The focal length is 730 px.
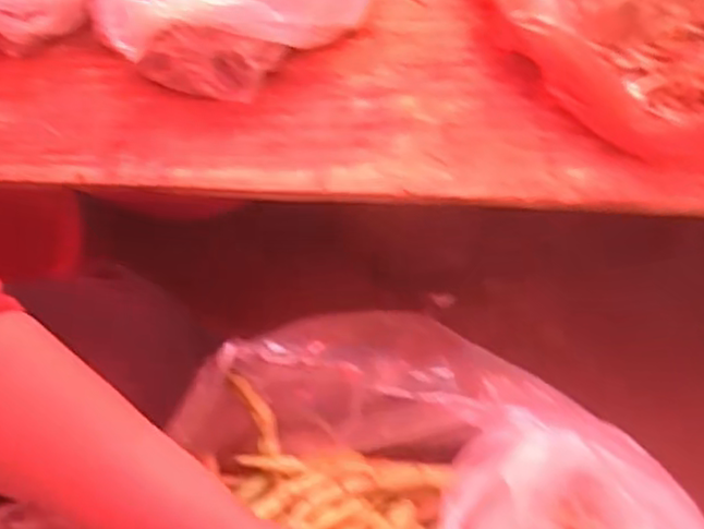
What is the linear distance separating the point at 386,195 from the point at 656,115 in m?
0.21

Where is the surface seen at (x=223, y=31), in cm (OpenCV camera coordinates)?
(-9.7, -17.6, 52.8)

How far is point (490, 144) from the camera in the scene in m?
0.56

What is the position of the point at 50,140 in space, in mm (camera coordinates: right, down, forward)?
(-228, -94, 525)

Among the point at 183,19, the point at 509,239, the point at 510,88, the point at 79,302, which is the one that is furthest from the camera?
the point at 509,239

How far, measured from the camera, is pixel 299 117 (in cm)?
55.9

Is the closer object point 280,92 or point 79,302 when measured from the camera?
point 79,302

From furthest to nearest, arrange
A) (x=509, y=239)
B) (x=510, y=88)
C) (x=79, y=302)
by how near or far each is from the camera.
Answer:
(x=509, y=239)
(x=510, y=88)
(x=79, y=302)

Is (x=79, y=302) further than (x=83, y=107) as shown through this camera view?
No

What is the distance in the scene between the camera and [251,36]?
0.54 meters

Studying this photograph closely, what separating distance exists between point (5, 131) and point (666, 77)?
1.644 feet

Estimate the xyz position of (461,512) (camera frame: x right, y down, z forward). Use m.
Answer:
(0.077, 0.177, 0.560)

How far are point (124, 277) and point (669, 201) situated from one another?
15.50 inches

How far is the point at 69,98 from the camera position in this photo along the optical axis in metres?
0.55

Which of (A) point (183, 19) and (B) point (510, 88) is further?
(B) point (510, 88)

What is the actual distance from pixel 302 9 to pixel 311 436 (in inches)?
13.25

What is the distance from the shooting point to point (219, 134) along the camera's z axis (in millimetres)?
544

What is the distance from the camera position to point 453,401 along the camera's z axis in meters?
0.54

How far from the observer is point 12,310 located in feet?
1.25

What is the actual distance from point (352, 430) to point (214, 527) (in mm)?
214

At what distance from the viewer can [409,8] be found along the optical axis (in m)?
0.63

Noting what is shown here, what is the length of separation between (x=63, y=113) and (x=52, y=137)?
0.081 ft

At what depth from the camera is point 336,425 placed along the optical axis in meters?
0.58
